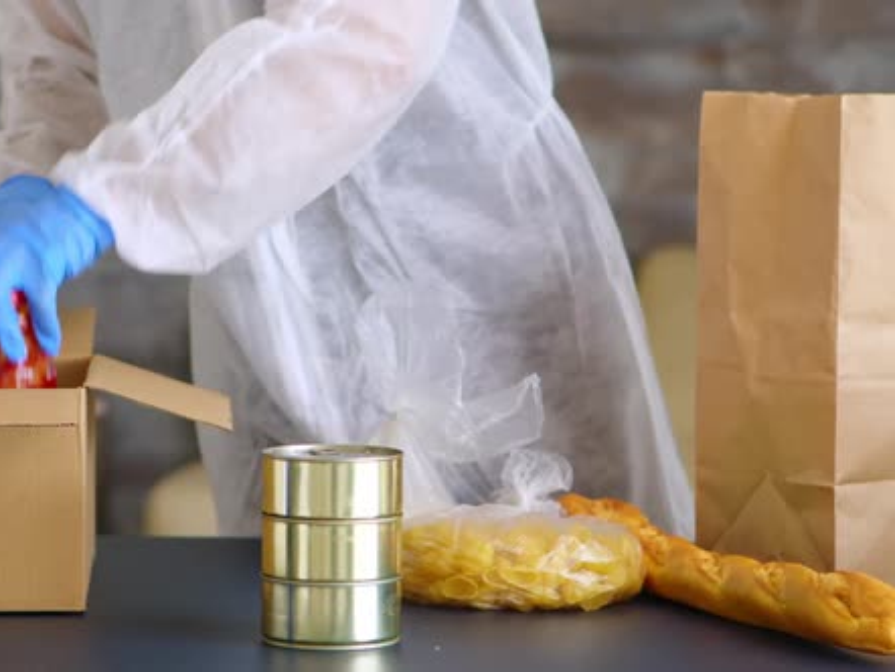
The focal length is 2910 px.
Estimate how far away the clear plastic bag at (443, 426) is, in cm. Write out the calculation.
Endpoints: (420, 289), (420, 602)
True span ≈ 20.8 cm
Span in pixels = 602 − 289 = 313 px
Depth = focal length × true span ÷ span in pixels = 2910 × 20.8 ÷ 313 = 193.4 cm
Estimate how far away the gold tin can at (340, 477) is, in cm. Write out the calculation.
Endpoints: (261, 482), (403, 482)
True span ≈ 8.3 cm
Span in pixels = 403 − 261 = 142 px
Depth = focal length × true span ÷ span in pixels = 2910 × 8.3 ÷ 142 = 170.1 cm
